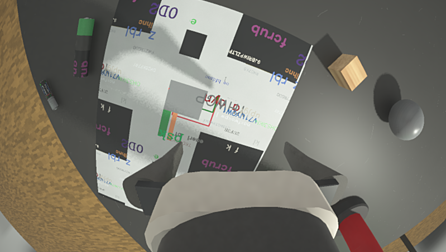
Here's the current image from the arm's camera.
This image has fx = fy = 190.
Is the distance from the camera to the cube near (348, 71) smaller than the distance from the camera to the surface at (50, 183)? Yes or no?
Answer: yes
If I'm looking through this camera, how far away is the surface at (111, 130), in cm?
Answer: 21.0 cm or so.
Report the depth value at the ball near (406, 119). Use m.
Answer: Roughly 0.161 m from the viewpoint.
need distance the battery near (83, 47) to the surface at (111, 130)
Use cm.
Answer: Looks like 10.5 cm.
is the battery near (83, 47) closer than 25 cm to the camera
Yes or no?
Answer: yes
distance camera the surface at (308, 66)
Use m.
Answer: Looks like 0.184 m.
